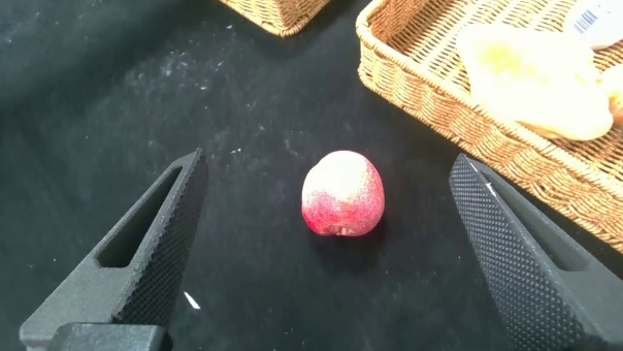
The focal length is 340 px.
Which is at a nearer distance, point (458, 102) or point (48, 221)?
point (458, 102)

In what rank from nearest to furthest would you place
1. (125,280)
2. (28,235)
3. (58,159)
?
(125,280) < (28,235) < (58,159)

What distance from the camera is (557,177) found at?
0.25m

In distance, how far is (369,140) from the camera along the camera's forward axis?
333 millimetres

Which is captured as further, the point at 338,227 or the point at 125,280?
the point at 338,227

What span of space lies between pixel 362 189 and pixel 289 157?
109mm

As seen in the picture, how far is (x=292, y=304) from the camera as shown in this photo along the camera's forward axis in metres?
0.29

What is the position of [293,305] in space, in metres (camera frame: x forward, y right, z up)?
(0.289, -0.016, -0.113)

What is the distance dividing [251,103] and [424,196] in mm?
207

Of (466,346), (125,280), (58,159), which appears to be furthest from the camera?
(58,159)

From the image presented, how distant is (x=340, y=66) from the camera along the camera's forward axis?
0.37 m

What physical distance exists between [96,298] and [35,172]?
0.42 metres

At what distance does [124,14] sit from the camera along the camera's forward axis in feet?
1.51

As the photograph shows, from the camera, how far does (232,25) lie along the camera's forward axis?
42.0 centimetres

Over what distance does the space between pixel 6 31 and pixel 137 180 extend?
0.36 metres

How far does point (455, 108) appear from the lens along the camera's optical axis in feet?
0.92

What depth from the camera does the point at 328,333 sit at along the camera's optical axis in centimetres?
27.6

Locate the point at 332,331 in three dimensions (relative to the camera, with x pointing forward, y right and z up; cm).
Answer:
(27.6, 1.8, -13.0)

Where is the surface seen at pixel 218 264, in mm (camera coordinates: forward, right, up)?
(312, -88, -84)

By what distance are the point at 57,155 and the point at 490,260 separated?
0.46 metres

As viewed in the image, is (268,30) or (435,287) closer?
(435,287)

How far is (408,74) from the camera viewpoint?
0.937 feet

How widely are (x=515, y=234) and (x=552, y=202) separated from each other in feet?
0.79
